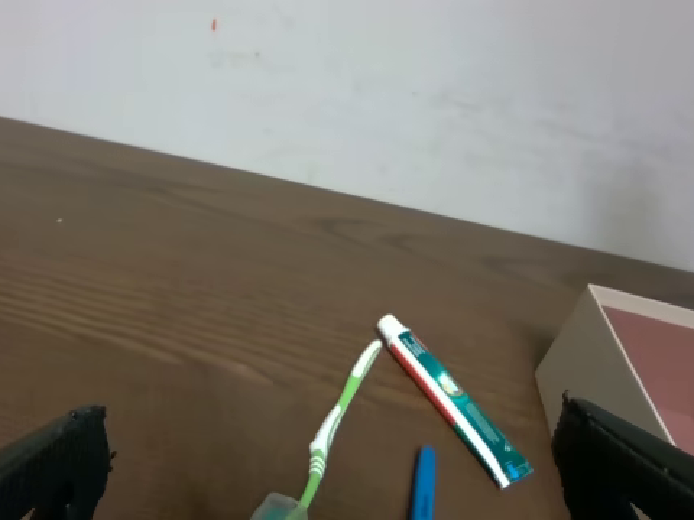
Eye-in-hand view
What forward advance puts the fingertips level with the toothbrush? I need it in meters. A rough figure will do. 0.13
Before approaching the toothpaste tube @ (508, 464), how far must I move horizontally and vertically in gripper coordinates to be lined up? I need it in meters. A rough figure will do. right by 0.12, down by 0.17
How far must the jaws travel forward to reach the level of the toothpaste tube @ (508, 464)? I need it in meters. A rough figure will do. 0.13
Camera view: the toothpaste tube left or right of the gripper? right
